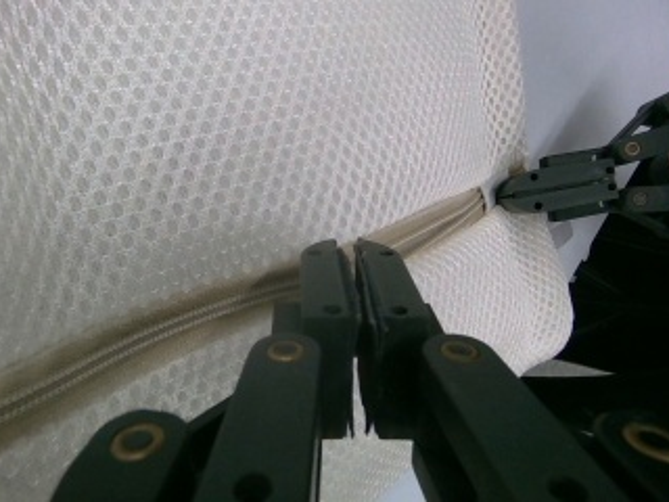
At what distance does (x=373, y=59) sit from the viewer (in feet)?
0.485

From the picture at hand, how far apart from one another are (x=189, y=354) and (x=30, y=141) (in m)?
0.055

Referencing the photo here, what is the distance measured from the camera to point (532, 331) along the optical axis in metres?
0.200

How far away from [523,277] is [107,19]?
178 millimetres

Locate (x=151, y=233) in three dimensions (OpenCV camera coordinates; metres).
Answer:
(-0.043, -0.004, 0.105)

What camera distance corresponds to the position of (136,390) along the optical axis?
0.085 meters

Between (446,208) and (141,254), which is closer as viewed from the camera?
(141,254)

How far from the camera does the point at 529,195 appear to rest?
0.636 ft

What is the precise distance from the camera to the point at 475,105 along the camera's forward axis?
0.183 meters

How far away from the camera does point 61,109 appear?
9.2 cm

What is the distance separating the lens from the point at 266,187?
124 mm

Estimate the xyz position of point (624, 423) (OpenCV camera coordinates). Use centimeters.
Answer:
(3.7, 2.2, 6.1)

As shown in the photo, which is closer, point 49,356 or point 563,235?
point 49,356

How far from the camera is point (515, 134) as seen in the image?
0.195 m

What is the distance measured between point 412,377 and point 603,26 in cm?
29.9

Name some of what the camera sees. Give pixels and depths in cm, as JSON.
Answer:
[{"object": "beige tape", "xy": [174, 314], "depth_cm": 11.0}]

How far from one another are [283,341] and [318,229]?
54mm
